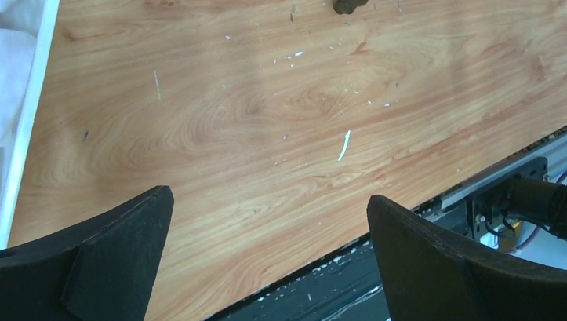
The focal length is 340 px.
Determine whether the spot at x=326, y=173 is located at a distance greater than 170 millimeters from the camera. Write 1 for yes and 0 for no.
1
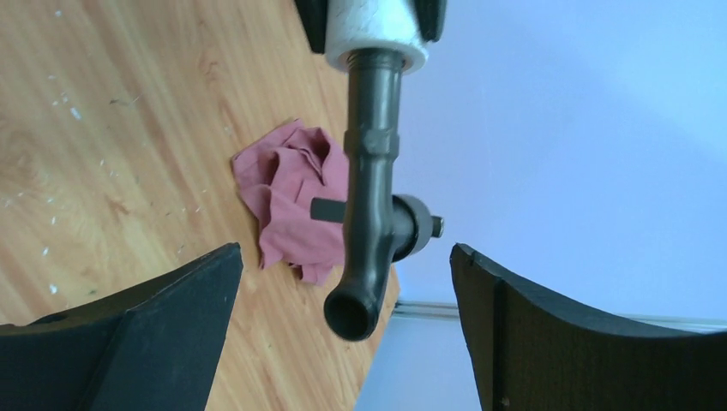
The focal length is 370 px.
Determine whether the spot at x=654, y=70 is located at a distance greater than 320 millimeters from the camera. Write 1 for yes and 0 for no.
1
